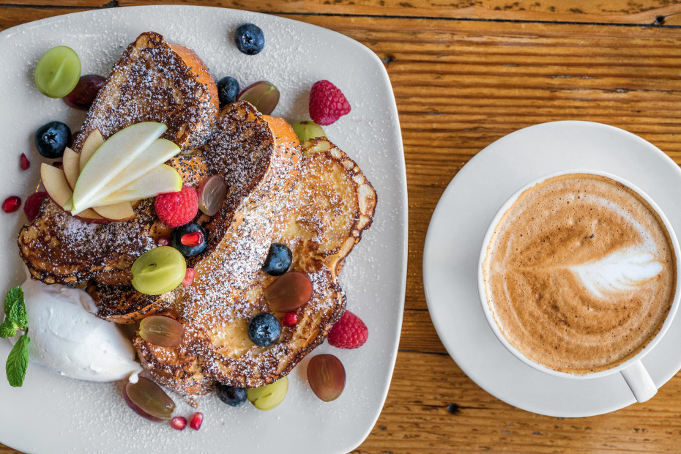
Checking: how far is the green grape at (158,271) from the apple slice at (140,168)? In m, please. 0.051 metres.
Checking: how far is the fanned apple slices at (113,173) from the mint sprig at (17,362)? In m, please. 0.112 metres.
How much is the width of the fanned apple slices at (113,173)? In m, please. 0.045 metres.
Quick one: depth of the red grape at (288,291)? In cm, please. 35.9 centimetres.
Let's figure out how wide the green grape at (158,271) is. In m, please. 0.021 metres.
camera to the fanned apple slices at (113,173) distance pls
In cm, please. 34.3 centimetres.
